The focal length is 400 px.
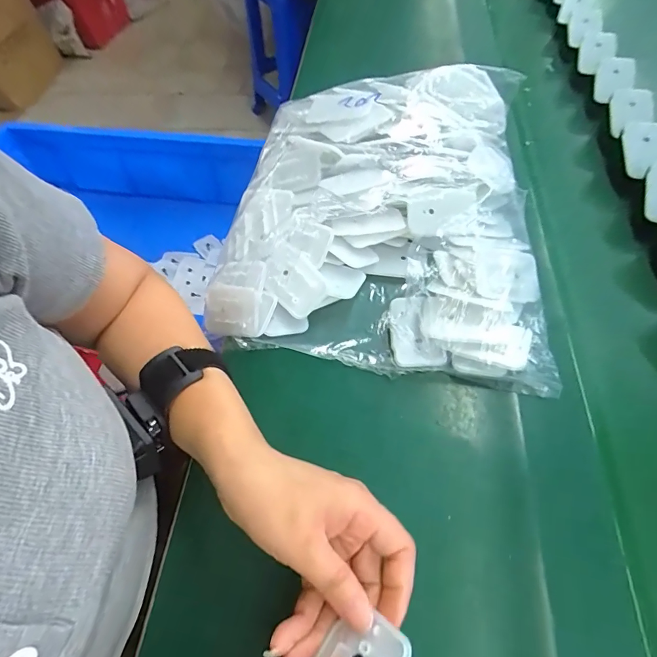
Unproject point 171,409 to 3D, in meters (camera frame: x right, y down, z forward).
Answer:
(-0.104, 0.054, 0.264)

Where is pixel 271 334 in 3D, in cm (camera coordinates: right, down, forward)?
(-5.0, 0.5, 35.0)

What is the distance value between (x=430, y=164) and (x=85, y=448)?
0.340 m

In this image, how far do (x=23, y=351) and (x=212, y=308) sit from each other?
193mm

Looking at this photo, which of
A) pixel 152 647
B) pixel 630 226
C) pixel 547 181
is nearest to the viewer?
pixel 152 647

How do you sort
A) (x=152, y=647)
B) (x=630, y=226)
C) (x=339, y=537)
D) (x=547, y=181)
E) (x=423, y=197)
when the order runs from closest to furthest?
(x=339, y=537), (x=152, y=647), (x=423, y=197), (x=630, y=226), (x=547, y=181)

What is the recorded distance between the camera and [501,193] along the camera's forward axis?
37.8 cm

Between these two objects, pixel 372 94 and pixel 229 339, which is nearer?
pixel 229 339

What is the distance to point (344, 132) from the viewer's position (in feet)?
1.254

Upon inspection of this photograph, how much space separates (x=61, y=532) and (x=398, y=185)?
327 millimetres

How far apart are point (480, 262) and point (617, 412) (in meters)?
0.188

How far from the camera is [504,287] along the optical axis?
1.039 feet

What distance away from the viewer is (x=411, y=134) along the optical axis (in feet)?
1.236

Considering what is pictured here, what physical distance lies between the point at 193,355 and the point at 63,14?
2.202 meters

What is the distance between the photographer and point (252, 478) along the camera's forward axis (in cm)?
21.9

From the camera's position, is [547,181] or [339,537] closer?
[339,537]

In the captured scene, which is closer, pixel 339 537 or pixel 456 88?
pixel 339 537

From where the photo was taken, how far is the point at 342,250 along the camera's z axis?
37.1 centimetres

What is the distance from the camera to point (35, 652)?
151mm

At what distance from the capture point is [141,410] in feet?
0.888

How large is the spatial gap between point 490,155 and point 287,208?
20.4 cm

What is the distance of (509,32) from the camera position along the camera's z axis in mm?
648

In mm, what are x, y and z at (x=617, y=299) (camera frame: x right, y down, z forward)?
(268, -27, 370)
